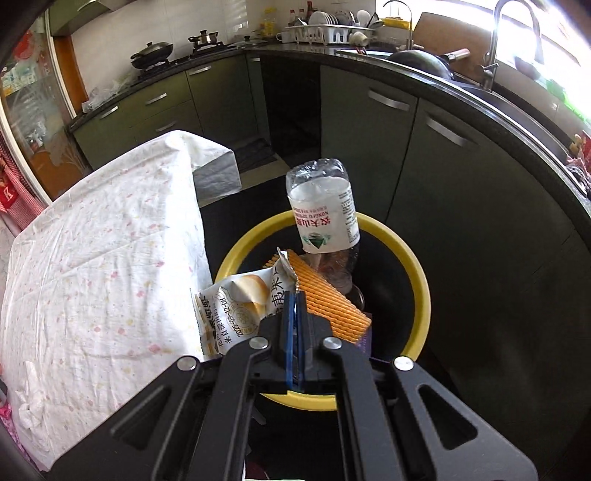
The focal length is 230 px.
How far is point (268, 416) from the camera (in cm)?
63.0
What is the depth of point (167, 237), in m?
0.22
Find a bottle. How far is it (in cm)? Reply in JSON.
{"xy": [318, 186], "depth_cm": 21.1}
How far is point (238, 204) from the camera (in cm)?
125.3
